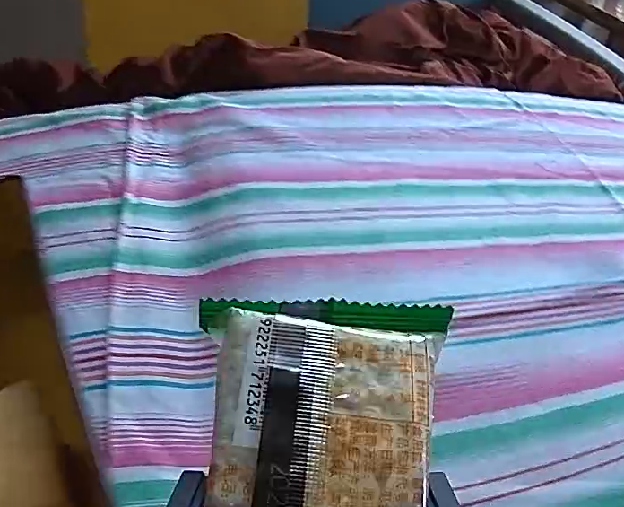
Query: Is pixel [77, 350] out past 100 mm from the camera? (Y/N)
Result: Y.
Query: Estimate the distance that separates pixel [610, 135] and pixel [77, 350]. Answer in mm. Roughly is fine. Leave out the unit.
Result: 503
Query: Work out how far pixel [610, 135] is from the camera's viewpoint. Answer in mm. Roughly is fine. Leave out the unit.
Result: 485
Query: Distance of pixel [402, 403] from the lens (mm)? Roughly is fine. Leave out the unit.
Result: 114
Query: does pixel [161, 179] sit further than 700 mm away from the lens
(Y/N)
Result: N.
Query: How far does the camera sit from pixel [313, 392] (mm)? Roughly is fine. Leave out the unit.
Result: 112
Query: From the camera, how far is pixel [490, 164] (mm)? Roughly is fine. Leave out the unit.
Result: 401
